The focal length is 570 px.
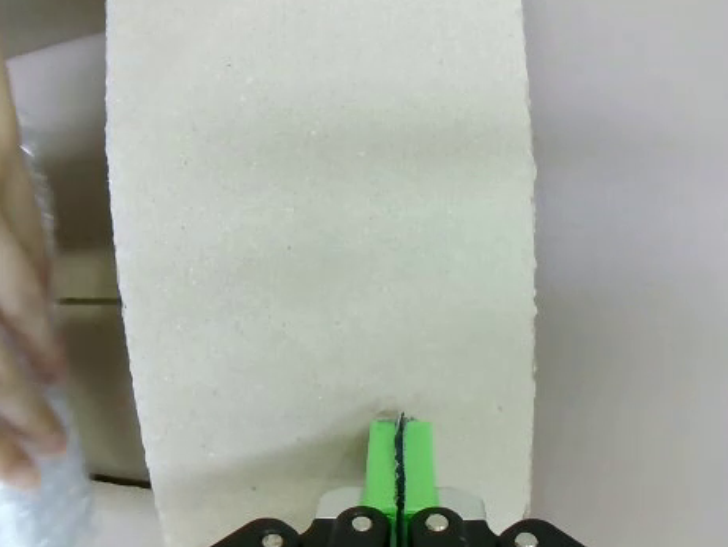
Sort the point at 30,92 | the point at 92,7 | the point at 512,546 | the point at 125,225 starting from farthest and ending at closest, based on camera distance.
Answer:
the point at 30,92
the point at 92,7
the point at 125,225
the point at 512,546

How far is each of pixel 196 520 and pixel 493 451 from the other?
3.27 inches

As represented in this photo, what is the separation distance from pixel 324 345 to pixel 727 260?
0.169m

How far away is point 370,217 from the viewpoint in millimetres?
144

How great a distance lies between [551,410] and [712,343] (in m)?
0.075

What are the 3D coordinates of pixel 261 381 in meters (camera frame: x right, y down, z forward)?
(-0.025, 0.027, 0.138)

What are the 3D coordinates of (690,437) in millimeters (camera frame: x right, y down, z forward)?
(141, 69, 212)

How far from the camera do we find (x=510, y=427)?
150mm

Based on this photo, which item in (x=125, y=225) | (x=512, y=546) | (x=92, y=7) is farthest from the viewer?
(x=92, y=7)

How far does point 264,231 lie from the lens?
13.9 centimetres

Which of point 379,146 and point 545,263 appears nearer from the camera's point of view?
point 379,146

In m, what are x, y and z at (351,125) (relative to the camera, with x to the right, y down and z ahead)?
(-0.003, -0.037, 0.140)

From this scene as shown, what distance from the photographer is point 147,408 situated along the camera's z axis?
0.133 meters

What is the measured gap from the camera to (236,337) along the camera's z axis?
0.444ft

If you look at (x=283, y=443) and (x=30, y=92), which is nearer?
(x=283, y=443)

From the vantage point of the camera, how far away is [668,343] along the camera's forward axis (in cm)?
20.9

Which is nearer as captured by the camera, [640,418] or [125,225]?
[125,225]

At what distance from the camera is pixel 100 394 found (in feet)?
0.836

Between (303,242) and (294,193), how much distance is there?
0.012 metres

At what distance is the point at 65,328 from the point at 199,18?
0.621 ft

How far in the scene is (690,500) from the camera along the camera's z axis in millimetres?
215

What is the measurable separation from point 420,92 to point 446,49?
0.014 m

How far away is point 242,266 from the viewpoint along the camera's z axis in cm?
13.7
